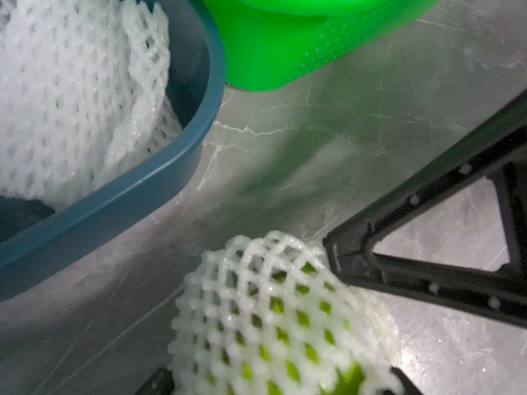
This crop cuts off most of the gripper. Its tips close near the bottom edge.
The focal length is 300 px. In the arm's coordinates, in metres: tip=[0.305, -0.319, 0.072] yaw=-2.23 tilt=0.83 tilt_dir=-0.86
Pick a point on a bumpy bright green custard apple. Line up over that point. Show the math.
Bumpy bright green custard apple: pixel (281, 348)
Going straight down, the gripper lands at: (283, 382)
Gap right in the image ≈ -0.004 m
Gap up in the image ≈ 0.011 m
Image right, in the arm's axes = (cos(yaw), sin(yaw)) = (cos(-2.23), sin(-2.23)) = (-0.612, -0.790)
Image up, in the arm's axes = (-sin(yaw), cos(yaw)) = (0.790, -0.612)
Move = gap right × image right + gap up × image up = -0.004 × (-0.612, -0.790) + 0.011 × (0.790, -0.612) = (0.011, -0.004) m
Target = tip + move = (0.305, -0.319) + (0.011, -0.004) = (0.316, -0.323) m
Length of the move = √(0.011² + (-0.004)²) = 0.012 m
Lined up to begin with (within 0.02 m)? 0.012 < 0.02, so yes
